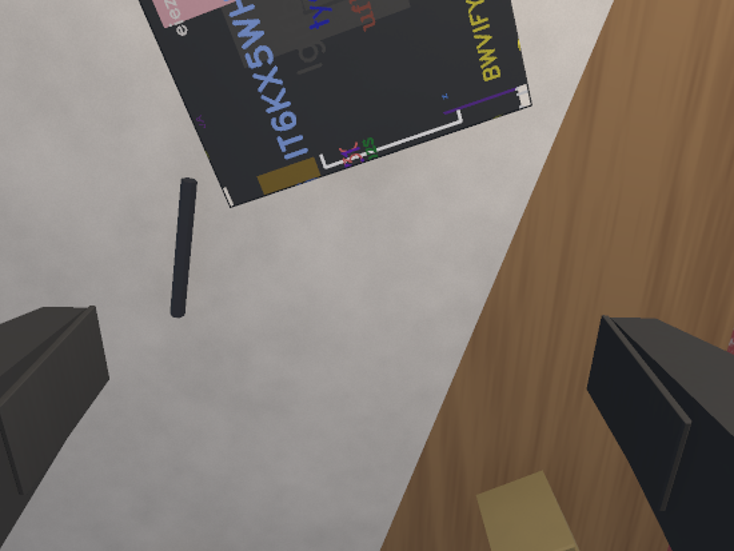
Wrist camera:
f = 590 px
The distance from the camera to the block at x=534, y=543 is 31.7 centimeters.
The box at x=330, y=59 sits 19.0 centimeters from the camera.
The range from the camera to the spot at pixel x=493, y=540 is 33.0 centimeters.
